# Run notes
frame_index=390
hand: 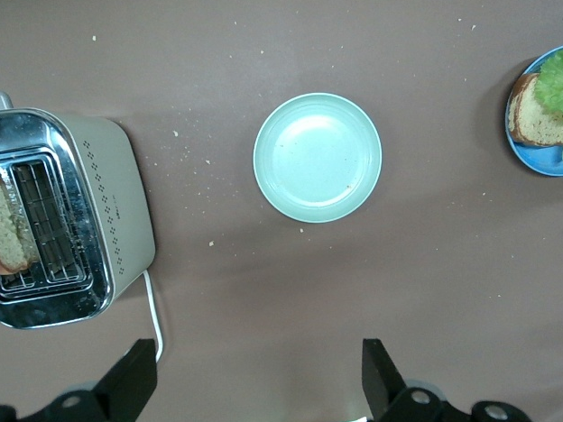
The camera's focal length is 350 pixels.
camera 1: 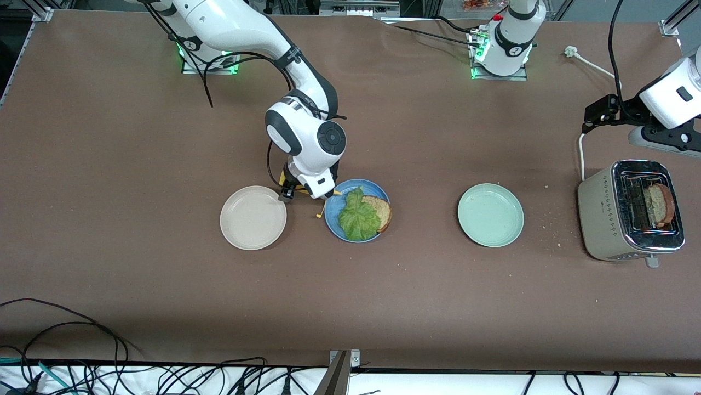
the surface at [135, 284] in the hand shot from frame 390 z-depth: 0.593 metres
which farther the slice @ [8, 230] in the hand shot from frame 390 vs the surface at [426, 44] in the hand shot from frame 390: the surface at [426, 44] in the hand shot from frame 390
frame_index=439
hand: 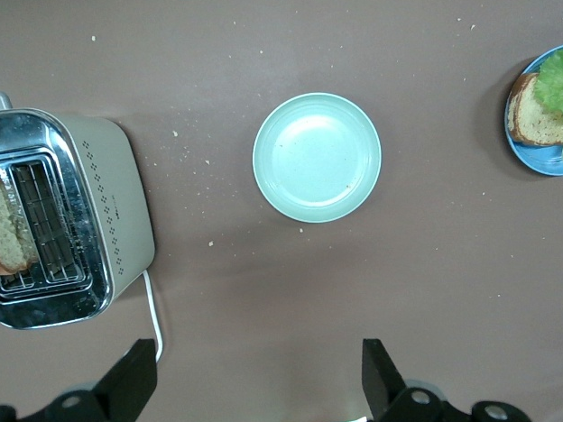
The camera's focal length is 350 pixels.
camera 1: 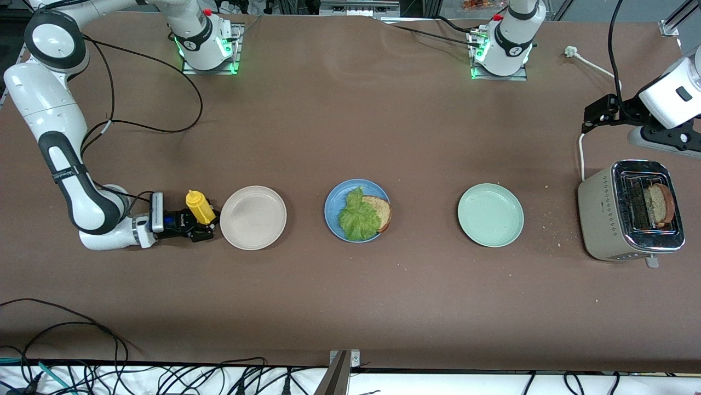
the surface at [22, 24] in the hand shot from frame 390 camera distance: 0.513 metres
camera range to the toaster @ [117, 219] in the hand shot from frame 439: 0.447 metres
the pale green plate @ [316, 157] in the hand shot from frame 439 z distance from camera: 0.560 metres
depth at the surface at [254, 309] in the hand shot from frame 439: 0.611 metres
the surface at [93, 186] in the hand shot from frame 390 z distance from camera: 0.401 metres
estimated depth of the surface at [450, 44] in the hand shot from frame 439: 0.538 metres
